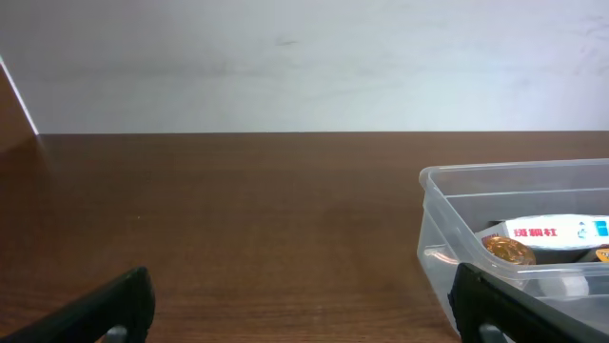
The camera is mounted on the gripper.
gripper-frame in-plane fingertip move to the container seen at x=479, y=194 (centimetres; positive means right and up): 17.4, -8.3
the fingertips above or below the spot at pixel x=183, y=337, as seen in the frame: above
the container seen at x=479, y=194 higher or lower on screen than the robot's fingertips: higher
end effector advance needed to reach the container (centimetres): 19.6
